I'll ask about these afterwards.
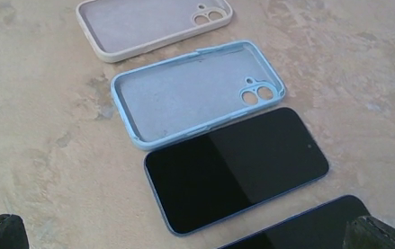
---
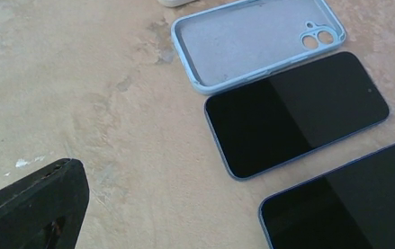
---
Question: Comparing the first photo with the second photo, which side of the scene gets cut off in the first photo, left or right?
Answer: left

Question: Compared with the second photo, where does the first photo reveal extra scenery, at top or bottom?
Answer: top

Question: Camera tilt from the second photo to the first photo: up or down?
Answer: up

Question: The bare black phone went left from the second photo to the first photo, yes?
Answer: yes

